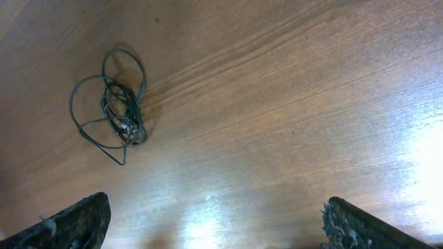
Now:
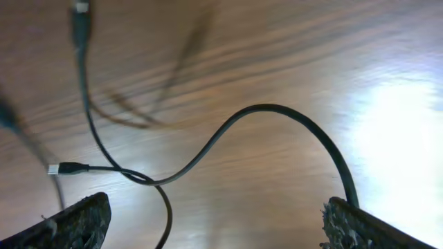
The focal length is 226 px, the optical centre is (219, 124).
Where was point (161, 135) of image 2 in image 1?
[187, 111]
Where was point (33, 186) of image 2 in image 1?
[114, 156]
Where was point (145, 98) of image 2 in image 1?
[178, 87]
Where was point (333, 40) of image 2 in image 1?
[270, 42]
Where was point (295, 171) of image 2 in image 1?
[268, 131]
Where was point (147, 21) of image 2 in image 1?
[179, 45]
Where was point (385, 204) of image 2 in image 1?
[340, 157]
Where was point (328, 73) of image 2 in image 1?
[272, 61]
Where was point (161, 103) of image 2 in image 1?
[186, 89]
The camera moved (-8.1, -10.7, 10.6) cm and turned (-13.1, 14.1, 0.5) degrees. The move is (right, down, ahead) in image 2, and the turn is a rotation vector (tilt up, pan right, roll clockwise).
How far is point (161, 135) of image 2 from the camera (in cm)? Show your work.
Same point in image 1: (187, 111)
Lens distortion: small
With the camera's turn undone = (187, 111) rotated by (13.1, -14.1, -0.5) degrees = (124, 55)
Shift in y = 55 - 135 = -80 px
Pixels from centre = 55 - 124 = -69 px
Depth = (focal length * move down - pixels from centre * move ahead) / shift = (226 * (-10.7) - (-69) * 10.6) / (-80) = (-2418.2 - (-731.4)) / (-80) = -1686.8 / (-80) = 21.1 cm
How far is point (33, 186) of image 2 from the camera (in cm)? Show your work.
Same point in image 1: (114, 156)
Lens distortion: small
With the camera's turn undone = (114, 156) rotated by (13.1, -14.1, -0.5) degrees = (37, 106)
Shift in y = 106 - 186 = -80 px
Pixels from centre = 106 - 124 = -18 px
Depth = (focal length * move down - pixels from centre * move ahead) / shift = (226 * (-10.7) - (-18) * 10.6) / (-80) = (-2418.2 - (-190.8)) / (-80) = -2227.4 / (-80) = 27.8 cm
